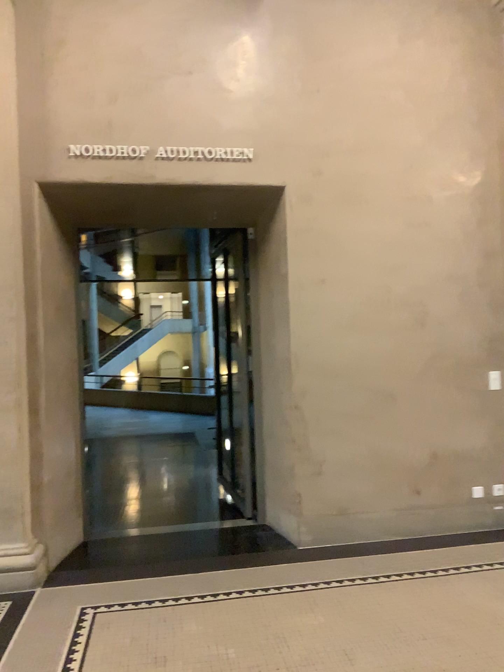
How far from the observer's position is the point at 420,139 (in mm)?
4352

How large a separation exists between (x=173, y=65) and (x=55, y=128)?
969mm

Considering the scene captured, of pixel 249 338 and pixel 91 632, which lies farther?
pixel 249 338

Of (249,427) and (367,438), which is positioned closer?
(367,438)

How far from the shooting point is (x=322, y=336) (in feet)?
13.8

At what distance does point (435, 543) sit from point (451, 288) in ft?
6.28

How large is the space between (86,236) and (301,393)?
2.18 m

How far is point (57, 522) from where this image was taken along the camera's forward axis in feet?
13.2

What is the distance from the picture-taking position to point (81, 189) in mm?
3959

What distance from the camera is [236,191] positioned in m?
4.15

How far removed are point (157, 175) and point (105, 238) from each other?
0.99 m

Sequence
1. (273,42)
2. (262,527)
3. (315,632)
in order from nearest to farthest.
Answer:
(315,632) → (273,42) → (262,527)

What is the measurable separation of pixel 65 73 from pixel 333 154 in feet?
6.62

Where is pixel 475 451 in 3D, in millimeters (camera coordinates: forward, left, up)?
(4371, -1754, -961)

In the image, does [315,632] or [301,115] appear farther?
[301,115]

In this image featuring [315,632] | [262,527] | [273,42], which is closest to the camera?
[315,632]

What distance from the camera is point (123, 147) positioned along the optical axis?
4.01m

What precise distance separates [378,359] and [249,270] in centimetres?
129

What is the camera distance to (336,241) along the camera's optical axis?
13.9 ft

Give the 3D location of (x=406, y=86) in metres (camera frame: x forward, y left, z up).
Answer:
(4.33, -1.21, 1.88)

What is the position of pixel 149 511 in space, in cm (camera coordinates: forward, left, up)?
(476, 86, -156)

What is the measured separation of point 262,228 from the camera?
14.8 ft

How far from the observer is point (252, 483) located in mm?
4762
